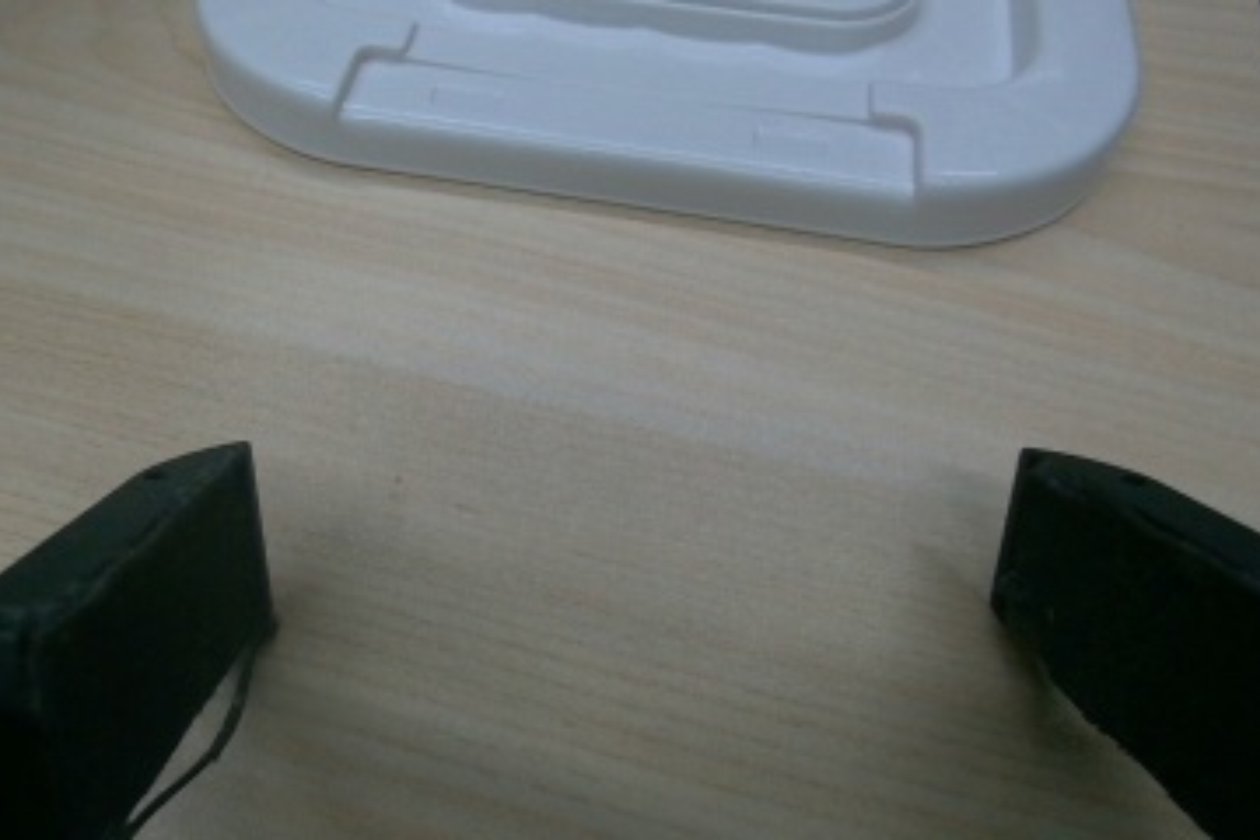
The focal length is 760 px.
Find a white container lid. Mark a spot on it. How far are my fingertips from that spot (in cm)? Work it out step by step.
Where the fingertips would meet: pixel (622, 463), depth: about 11.2 cm
White container lid: pixel (887, 120), depth: about 12.3 cm
Forward = object depth - fingertip depth = 12.3 - 11.2 = 1.1 cm
Right of the fingertips: about 4.4 cm
Down from the fingertips: about -5.5 cm
Distance = sqrt(forward^2 + right^2 + down^2) = sqrt(1.1^2 + 4.4^2 + (-5.5)^2) = 7.1 cm
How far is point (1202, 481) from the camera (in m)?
0.10
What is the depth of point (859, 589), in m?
0.10
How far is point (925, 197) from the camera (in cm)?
11.7
